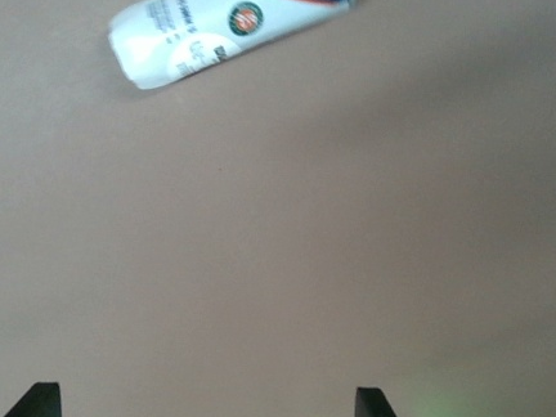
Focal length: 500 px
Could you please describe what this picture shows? A mostly white tube-like item with printing and a round emblem lies near the top of a plain brownish-grey surface, with two dark gripper tips at the bottom edge.
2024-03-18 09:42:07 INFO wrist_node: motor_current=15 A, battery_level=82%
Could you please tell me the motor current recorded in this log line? The recorded motor current is 15 A.
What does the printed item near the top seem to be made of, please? Probably plastic
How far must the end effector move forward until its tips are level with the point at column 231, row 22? 27.9 centimeters
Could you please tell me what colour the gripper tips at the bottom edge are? The gripper tips are black.
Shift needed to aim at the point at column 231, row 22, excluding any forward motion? Right 0.1 centimeters, up 21.2 centimeters
